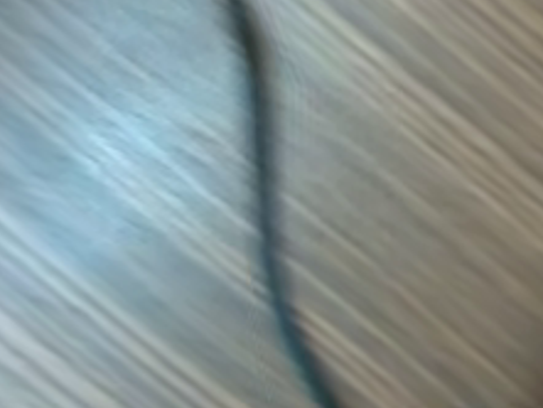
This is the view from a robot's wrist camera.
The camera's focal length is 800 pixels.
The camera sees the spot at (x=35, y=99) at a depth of seventeen centimetres.
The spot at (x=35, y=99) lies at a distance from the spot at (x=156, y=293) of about five centimetres.
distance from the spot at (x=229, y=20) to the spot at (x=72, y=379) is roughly eight centimetres
